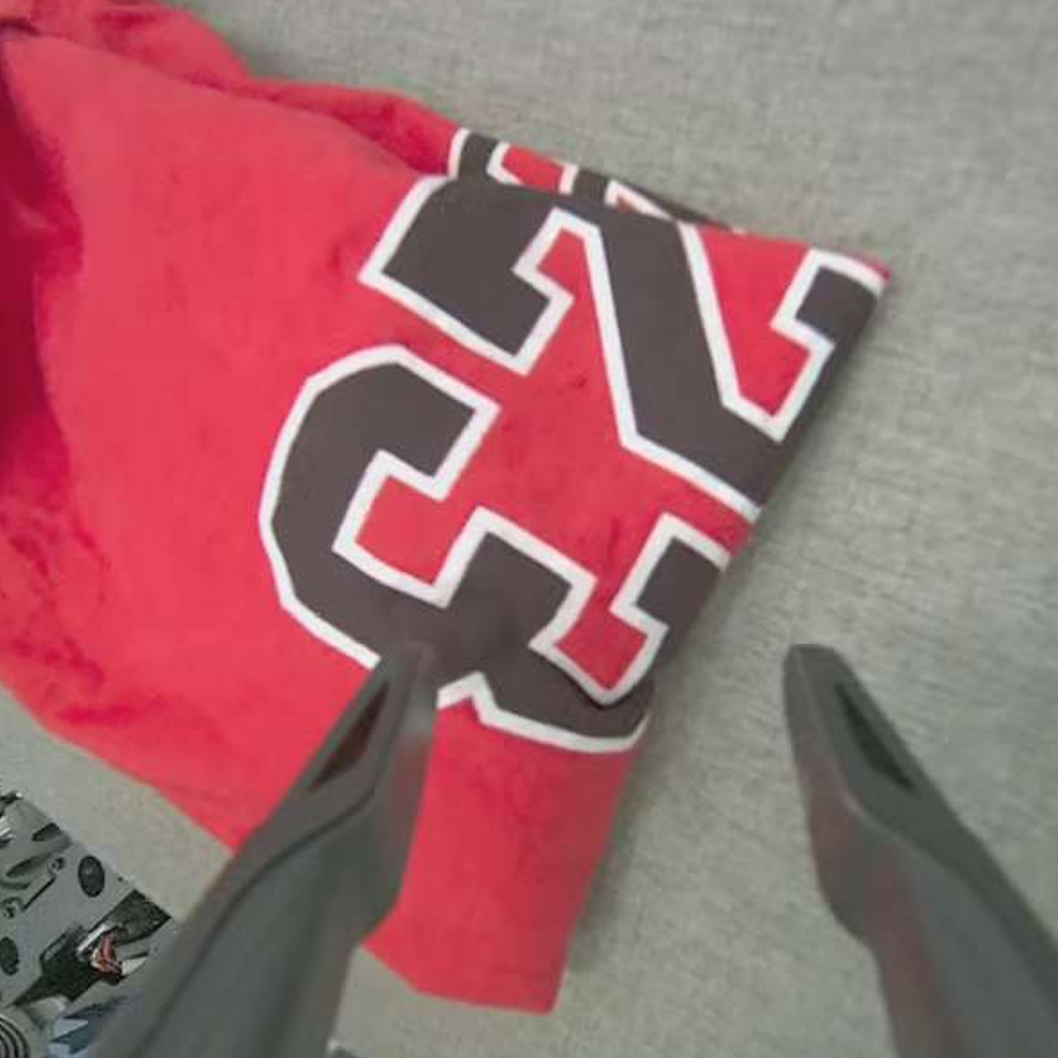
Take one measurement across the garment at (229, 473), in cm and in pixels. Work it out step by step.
Real span: about 14.3 cm
Endpoints: (100, 753), (404, 99)
Span in the image = sqrt((404 - 100)^2 + (753 - 99)^2) = 721 px
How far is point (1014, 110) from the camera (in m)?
0.13
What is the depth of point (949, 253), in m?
0.13
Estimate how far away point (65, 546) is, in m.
0.18
